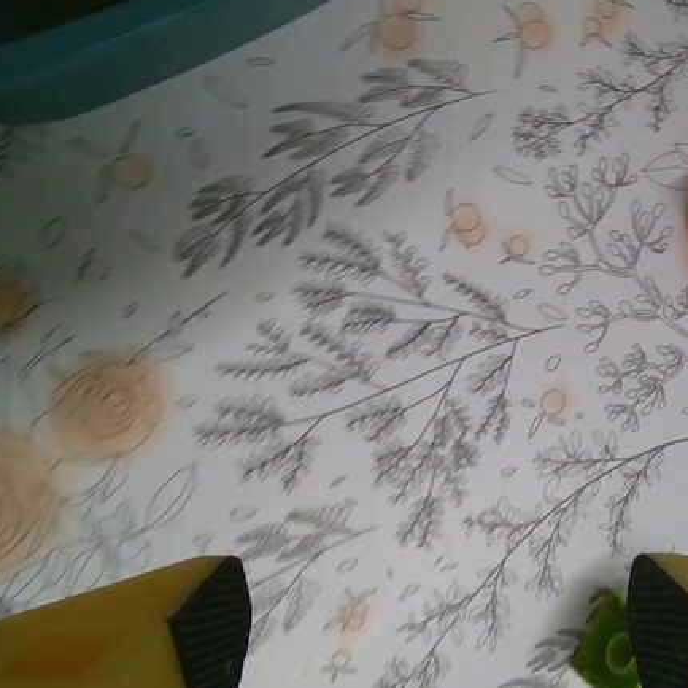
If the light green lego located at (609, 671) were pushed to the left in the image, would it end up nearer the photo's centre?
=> Yes.
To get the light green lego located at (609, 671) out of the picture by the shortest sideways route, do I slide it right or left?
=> Right.
